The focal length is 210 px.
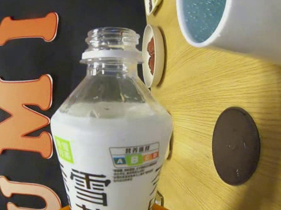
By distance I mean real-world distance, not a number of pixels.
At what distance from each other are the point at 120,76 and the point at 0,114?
849 mm

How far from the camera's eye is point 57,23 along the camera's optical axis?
765mm

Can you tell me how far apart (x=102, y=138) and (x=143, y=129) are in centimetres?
1.6

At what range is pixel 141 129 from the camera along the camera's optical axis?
7.9 centimetres

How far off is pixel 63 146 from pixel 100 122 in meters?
0.02

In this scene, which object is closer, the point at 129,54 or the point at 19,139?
the point at 129,54

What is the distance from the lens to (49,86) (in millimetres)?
731

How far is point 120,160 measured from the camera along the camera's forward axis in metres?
0.08

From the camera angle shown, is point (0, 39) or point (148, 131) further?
point (0, 39)

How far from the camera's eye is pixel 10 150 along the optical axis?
715 millimetres

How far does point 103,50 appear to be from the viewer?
0.09m

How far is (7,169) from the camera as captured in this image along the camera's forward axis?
0.71 metres

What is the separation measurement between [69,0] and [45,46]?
27.9 cm

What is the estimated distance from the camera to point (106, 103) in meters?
0.08

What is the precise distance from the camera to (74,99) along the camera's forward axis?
0.286ft

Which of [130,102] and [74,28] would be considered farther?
[74,28]

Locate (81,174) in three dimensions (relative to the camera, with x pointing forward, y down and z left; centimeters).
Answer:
(8.1, 3.4, 2.4)

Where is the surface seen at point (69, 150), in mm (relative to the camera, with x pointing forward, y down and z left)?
(79, 21, 29)

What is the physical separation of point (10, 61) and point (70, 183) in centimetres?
86.5

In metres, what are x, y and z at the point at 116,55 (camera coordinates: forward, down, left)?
(0.088, -0.025, 0.010)
